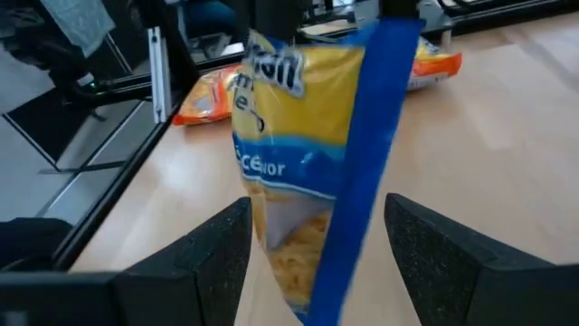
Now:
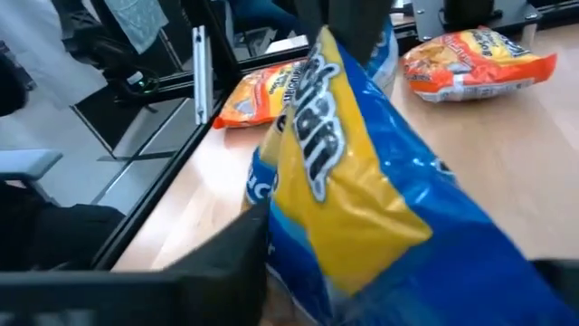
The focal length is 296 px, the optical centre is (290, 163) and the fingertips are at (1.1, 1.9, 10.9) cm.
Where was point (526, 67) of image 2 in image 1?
[440, 64]
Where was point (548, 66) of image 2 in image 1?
[457, 63]
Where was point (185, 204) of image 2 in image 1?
[143, 206]
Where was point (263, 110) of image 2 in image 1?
[222, 106]
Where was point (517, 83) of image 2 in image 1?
[434, 77]
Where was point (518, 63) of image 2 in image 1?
[434, 61]
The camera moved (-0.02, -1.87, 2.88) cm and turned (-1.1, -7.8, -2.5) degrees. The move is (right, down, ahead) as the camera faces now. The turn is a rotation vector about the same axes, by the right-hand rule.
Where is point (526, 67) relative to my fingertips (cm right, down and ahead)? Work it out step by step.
Same point in image 1: (440, 64)
Lens distortion: small
With the camera's turn undone = (440, 64) rotated by (1.1, 7.8, 2.5) degrees = (501, 57)
Shift in x = 501 - 526 = -25 px
Pixels from centre = 501 - 290 = 211 px
Depth = (focal length × move right - pixels from centre × move ahead) / shift = (296 × (-0.02) - 211 × 2.88) / (-25) = (-5.92 - 607.68) / (-25) = -613.6 / (-25) = 24.5 cm
Right of the camera ≈ 19.8 cm
Down from the camera ≈ -8.1 cm
From the fingertips = (right, down, depth) - fingertips = (19.8, -8.1, 24.5) - (1.1, 1.9, 10.9) = (18.7, -10.0, 13.6) cm
Between the fingers? no
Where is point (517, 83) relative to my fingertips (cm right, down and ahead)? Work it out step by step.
Same point in image 1: (434, 77)
Lens distortion: small
With the camera's turn undone = (434, 77) rotated by (1.1, 7.8, 2.5) degrees = (493, 71)
Shift in x = 493 - 517 = -24 px
Pixels from centre = 493 - 290 = 203 px
Depth = (focal length × move right - pixels from centre × move ahead) / shift = (296 × (-0.02) - 203 × 2.88) / (-24) = (-5.92 - 584.64) / (-24) = -590.56 / (-24) = 24.6 cm
Right of the camera ≈ 19.2 cm
Down from the camera ≈ -6.7 cm
From the fingertips = (right, down, depth) - fingertips = (19.2, -6.7, 24.6) - (1.1, 1.9, 10.9) = (18.1, -8.6, 13.7) cm
Between the fingers? no
